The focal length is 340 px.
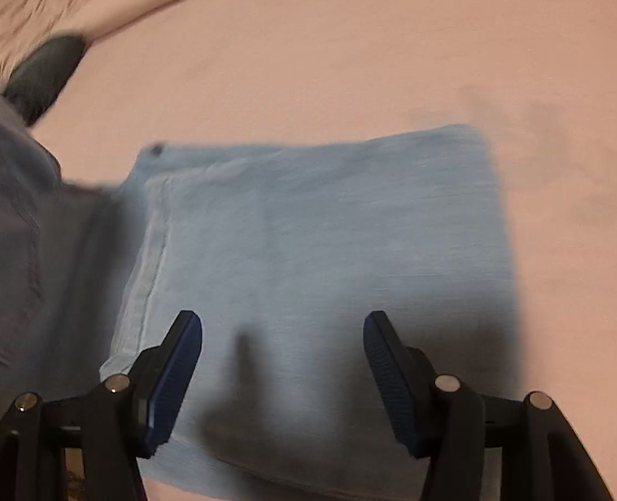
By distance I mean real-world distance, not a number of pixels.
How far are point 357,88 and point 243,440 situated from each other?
228 millimetres

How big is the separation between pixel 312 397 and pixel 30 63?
67.5 centimetres

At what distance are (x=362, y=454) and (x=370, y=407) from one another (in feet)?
0.07

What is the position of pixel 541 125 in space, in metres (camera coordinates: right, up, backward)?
(0.152, 0.077, -0.167)

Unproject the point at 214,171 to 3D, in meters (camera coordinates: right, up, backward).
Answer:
(-0.057, 0.048, -0.195)

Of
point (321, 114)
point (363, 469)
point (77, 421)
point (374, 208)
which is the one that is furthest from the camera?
point (321, 114)

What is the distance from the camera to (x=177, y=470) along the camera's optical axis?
0.447 ft

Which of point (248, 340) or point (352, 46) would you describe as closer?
point (248, 340)

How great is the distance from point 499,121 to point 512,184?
0.161 feet

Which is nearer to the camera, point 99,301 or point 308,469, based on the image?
point 308,469

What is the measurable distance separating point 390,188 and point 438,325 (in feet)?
0.24

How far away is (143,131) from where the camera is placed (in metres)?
0.27

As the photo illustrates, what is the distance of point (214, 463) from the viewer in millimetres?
133

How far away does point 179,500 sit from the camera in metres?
0.14

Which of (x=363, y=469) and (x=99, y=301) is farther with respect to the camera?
(x=99, y=301)

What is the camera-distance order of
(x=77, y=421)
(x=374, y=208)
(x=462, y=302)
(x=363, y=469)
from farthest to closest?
1. (x=374, y=208)
2. (x=462, y=302)
3. (x=363, y=469)
4. (x=77, y=421)

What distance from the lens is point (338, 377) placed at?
5.40 inches

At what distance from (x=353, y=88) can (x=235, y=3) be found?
0.28m

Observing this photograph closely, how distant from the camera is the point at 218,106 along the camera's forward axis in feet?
0.82

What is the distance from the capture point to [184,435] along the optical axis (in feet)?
0.46

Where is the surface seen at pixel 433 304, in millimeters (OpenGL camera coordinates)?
(55, -24, -139)

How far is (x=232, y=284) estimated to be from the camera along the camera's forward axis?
168mm

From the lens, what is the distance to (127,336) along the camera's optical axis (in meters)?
0.17
